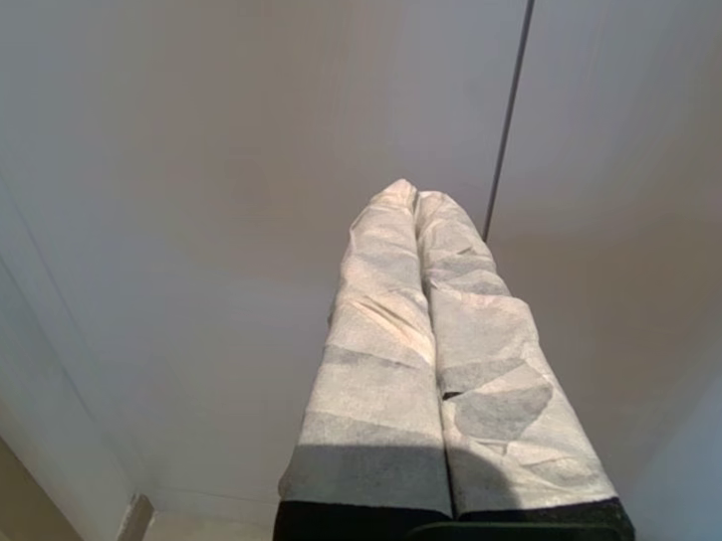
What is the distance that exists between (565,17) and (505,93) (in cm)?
7.0

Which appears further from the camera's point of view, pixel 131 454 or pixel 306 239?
pixel 131 454

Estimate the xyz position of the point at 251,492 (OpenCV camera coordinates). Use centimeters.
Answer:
(-17.9, 36.1, 106.4)

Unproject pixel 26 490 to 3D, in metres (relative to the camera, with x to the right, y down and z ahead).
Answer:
(-0.429, 0.282, 0.832)

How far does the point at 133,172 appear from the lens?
1.934 feet

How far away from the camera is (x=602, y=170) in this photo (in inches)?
20.22

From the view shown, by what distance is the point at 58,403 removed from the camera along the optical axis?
2.874 feet

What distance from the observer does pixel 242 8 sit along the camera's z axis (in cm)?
45.9

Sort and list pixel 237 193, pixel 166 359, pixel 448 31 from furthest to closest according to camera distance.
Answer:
1. pixel 166 359
2. pixel 237 193
3. pixel 448 31

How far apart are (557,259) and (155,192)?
0.378 m

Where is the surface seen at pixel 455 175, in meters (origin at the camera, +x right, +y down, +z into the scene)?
(0.079, -0.080, 0.541)

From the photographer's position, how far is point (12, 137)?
0.579 metres

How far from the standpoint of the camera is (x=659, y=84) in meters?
0.451

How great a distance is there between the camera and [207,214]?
61.4 centimetres

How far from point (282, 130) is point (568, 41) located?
9.04 inches

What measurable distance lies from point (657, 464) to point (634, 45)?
0.625 m

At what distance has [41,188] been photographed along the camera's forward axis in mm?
621

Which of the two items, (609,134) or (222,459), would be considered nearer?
(609,134)

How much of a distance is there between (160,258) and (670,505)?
0.780 meters

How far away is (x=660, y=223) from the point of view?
543 mm

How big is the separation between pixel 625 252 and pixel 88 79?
1.575ft

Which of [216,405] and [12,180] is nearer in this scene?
[12,180]

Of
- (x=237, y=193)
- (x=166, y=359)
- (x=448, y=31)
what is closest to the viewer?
(x=448, y=31)
